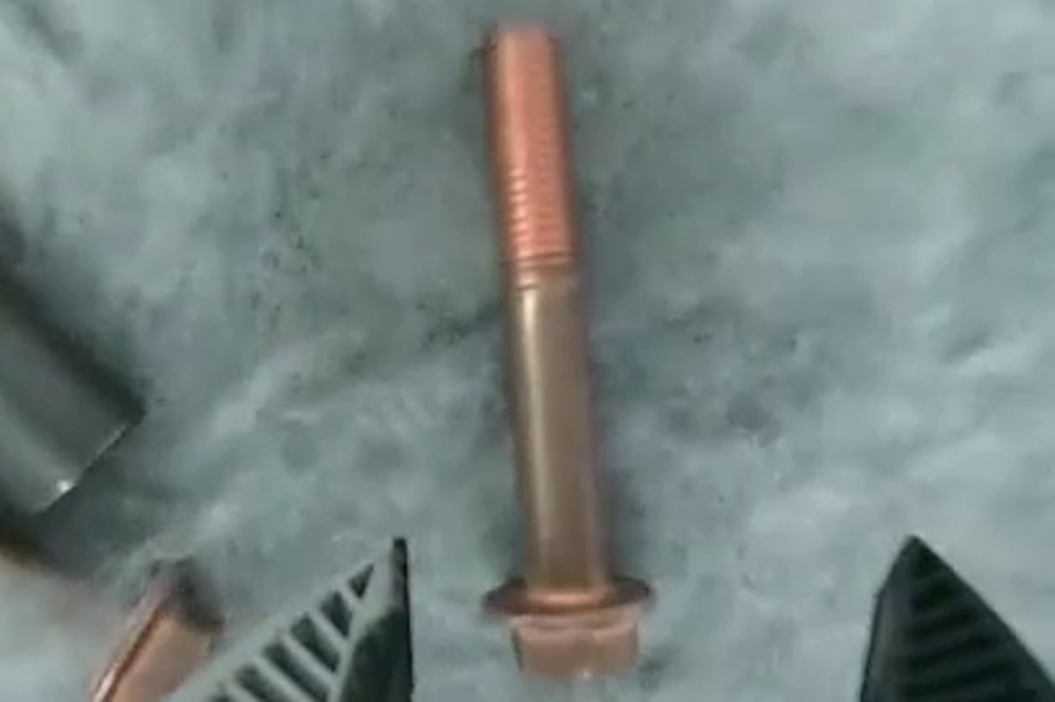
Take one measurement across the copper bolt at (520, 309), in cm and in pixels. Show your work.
Physical span ≈ 6.8 cm
Edges: (482, 74), (580, 672)
Span in the image = √((580 - 482)² + (672 - 74)²) = 606 px
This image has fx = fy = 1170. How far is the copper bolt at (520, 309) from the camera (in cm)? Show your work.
Depth = focal length · physical span / span in the image = 1170 · 6.8 / 606 = 13.1 cm
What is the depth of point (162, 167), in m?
0.13
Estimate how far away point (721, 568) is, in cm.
14.2
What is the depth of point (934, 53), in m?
0.13
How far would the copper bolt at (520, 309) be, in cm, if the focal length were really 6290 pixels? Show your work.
Depth = focal length · physical span / span in the image = 6290 · 6.8 / 606 = 70.6 cm
